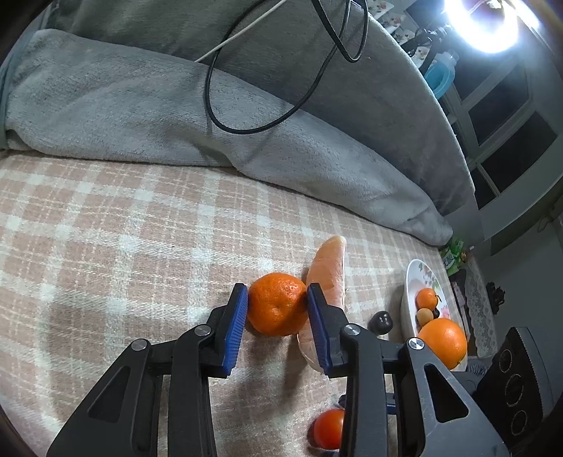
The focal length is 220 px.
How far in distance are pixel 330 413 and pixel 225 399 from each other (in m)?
0.071

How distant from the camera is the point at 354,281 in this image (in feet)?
0.687

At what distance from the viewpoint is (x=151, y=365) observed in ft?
0.194

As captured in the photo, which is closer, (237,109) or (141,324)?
(141,324)

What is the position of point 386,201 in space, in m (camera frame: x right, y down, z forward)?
(0.161, -0.048, 0.289)

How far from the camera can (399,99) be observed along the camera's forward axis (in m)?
0.187

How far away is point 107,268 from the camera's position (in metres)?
0.093

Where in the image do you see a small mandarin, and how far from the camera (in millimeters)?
(278, 309), 115 millimeters

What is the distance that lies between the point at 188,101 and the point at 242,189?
3.50 inches

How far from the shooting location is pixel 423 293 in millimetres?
250

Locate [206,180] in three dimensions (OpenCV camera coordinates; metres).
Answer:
(-0.058, -0.044, 0.167)

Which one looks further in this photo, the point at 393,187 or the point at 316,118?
the point at 393,187

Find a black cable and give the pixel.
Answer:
(246, 130)

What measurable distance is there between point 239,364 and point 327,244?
110mm

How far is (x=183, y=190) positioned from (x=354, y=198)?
7.46 inches

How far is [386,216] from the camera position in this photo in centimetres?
30.3

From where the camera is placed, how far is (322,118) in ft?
0.689

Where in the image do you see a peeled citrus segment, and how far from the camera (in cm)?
(328, 264), 15.8 cm

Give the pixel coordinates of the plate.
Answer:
(409, 281)

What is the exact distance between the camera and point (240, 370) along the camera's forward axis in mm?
109

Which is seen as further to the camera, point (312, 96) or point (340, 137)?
point (340, 137)
